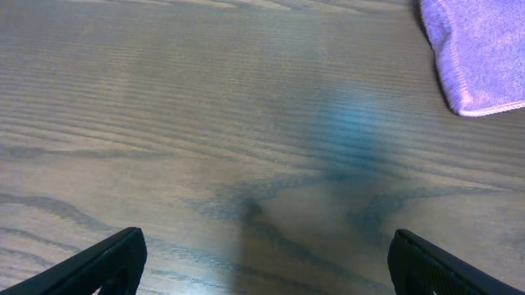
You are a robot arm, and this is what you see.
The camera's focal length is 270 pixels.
Operator: Is the cloth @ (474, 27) positioned to the left or right of the gripper in this frame?
Robot: Right
Operator: How far in the gripper's pointing direction does the cloth lie beyond the fingertips?
Robot: 0.190 m
